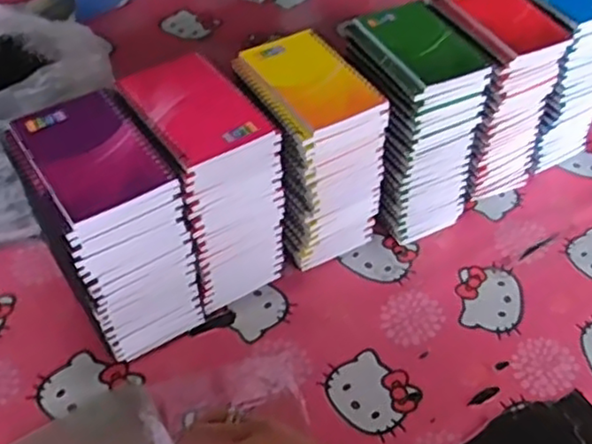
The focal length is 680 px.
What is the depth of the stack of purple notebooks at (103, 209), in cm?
59.6
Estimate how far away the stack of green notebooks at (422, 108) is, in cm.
73.5
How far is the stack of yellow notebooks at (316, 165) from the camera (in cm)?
69.0
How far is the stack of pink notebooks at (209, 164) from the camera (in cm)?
64.6
